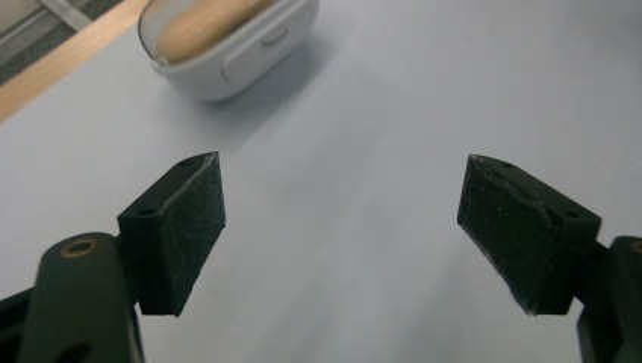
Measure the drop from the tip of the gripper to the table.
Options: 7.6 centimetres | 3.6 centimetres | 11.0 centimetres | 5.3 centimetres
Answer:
11.0 centimetres
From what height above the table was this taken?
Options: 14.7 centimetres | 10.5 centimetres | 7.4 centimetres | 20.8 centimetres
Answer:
20.8 centimetres
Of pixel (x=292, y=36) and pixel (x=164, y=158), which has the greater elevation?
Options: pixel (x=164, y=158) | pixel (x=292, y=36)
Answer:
pixel (x=292, y=36)
